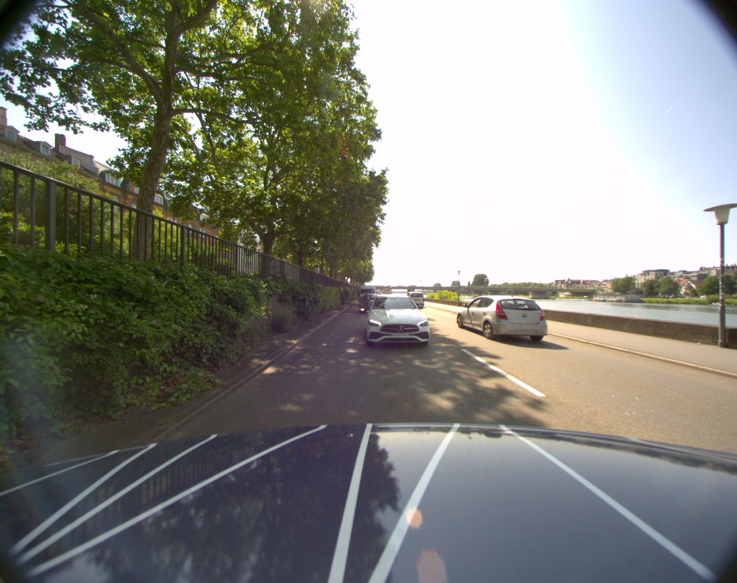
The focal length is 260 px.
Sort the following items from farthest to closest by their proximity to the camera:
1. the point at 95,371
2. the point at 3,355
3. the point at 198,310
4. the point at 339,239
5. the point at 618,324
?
1. the point at 339,239
2. the point at 618,324
3. the point at 198,310
4. the point at 95,371
5. the point at 3,355

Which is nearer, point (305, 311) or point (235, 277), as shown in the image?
point (235, 277)

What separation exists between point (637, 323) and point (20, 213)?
15.2 meters

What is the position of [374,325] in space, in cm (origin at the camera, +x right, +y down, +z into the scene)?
(12, 85, 718)

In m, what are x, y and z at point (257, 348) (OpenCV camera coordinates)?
(-2.88, 1.37, 6.62)

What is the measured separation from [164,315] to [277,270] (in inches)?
252

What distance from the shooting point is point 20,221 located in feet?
8.58

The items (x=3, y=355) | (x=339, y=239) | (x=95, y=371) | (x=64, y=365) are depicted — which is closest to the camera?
(x=3, y=355)

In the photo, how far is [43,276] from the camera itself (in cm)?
261

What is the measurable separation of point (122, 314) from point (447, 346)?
7.29 m

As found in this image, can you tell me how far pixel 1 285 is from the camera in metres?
2.22

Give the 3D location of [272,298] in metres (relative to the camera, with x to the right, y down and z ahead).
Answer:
(-3.09, 0.12, 8.22)

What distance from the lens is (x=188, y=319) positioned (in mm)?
4036

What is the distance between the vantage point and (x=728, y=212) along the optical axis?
7.10 metres

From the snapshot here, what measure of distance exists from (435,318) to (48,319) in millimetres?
15995

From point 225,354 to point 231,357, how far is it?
15 centimetres

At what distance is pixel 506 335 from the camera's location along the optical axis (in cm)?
742

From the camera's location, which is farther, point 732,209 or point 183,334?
point 732,209

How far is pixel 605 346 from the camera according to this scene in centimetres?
812

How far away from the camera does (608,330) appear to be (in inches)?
420

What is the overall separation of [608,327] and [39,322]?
603 inches

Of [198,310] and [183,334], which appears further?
[198,310]

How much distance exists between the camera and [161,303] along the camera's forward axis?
360 cm
